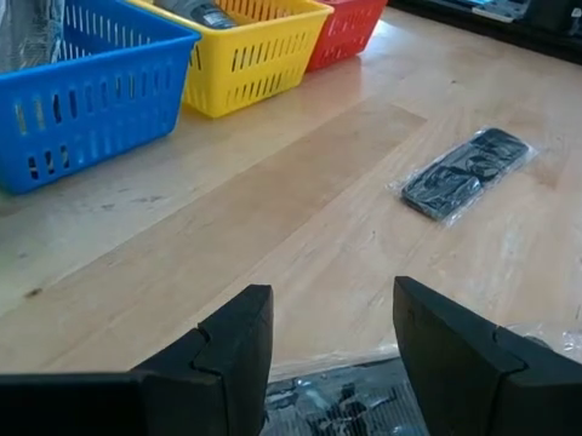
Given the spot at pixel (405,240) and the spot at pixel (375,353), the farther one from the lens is the spot at pixel (405,240).
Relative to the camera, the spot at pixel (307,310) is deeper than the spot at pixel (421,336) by 6.1 cm.
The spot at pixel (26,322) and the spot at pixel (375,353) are 11.8 cm apart.
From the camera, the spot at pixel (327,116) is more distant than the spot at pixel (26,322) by 13.5 cm.
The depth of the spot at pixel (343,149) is 23.6 cm.
